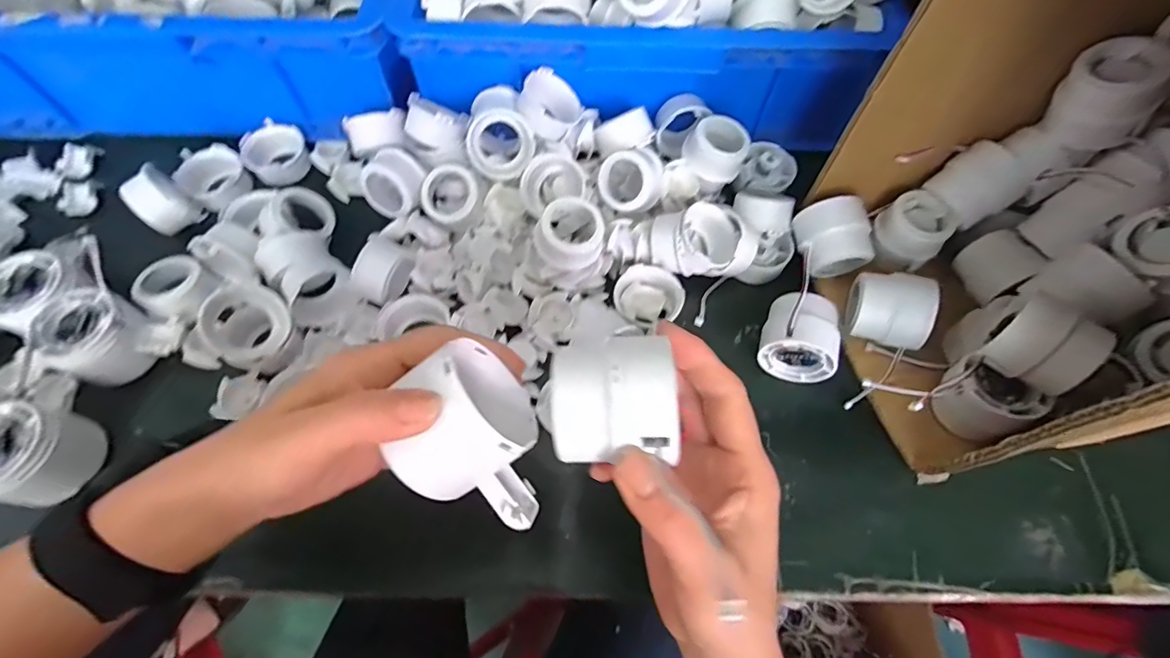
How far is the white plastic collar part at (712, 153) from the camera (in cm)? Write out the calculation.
Edge pixels: (689, 169), (745, 129)
Physical size: about 6.0 cm
Size in the image = sqrt((745 - 689)^2 + (169 - 129)^2) = 69 px
Focal length: about 510 px
Distance from the camera = focal length * physical size / size in the image = 510 * 6.0 / 69 = 44.3 cm
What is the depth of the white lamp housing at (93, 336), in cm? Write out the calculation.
Edge pixels: (56, 297), (120, 385)
Physical size: about 8.0 cm
Size in the image = sqrt((120 - 56)^2 + (385 - 297)^2) = 109 px
Distance from the camera = focal length * physical size / size in the image = 510 * 8.0 / 109 = 37.4 cm
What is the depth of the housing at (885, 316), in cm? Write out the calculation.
Edge pixels: (845, 311), (938, 311)
Physical size: about 7.0 cm
Size in the image = 938 - 845 = 93 px
Distance from the camera = focal length * physical size / size in the image = 510 * 7.0 / 93 = 38.4 cm
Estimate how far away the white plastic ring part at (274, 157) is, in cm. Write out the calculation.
Edge pixels: (239, 153), (307, 154)
Physical size: about 6.3 cm
Size in the image = sqrt((307 - 239)^2 + (154 - 153)^2) = 68 px
Distance from the camera = focal length * physical size / size in the image = 510 * 6.3 / 68 = 47.2 cm
